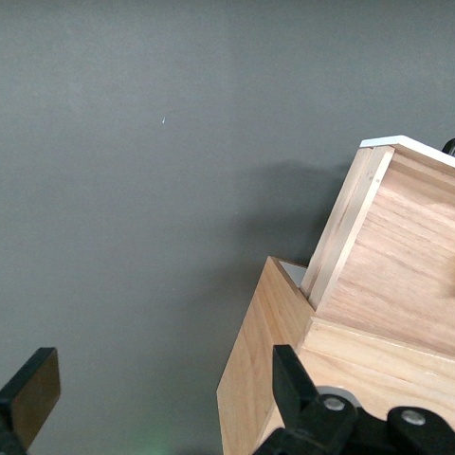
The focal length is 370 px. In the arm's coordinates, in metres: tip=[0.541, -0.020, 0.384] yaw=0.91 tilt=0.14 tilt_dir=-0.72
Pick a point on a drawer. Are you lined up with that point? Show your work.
Drawer: pixel (396, 257)
Where the gripper would land: (185, 214)
Error right in the image ≈ 0.258 m
Error up in the image ≈ -0.037 m
Image right, in the arm's axes = (cos(yaw), sin(yaw)) = (cos(0.91), sin(0.91)) = (0.614, 0.790)
Image up, in the arm's axes = (-sin(yaw), cos(yaw)) = (-0.790, 0.614)
Move = error right × image right + error up × image up = 0.258 × (0.614, 0.790) + (-0.037) × (-0.790, 0.614) = (0.188, 0.181) m
Goal = tip + move = (0.541, -0.020) + (0.188, 0.181) = (0.729, 0.161) m
Length of the move = √(0.188² + 0.181²) = 0.261 m
Lined up (within 0.02 m)? 0.261 ≥ 0.02, so no
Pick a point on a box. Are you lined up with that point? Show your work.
Box: pixel (259, 380)
Where the gripper would land: (185, 214)
Error right in the image ≈ 0.090 m
Error up in the image ≈ -0.182 m
Image right, in the arm's axes = (cos(yaw), sin(yaw)) = (cos(0.91), sin(0.91)) = (0.614, 0.790)
Image up, in the arm's axes = (-sin(yaw), cos(yaw)) = (-0.790, 0.614)
Move = error right × image right + error up × image up = 0.090 × (0.614, 0.790) + (-0.182) × (-0.790, 0.614) = (0.199, -0.041) m
Goal = tip + move = (0.541, -0.020) + (0.199, -0.041) = (0.740, -0.061) m
Length of the move = √(0.199² + (-0.041)²) = 0.203 m
Lined up (within 0.02 m)? 0.203 ≥ 0.02, so no
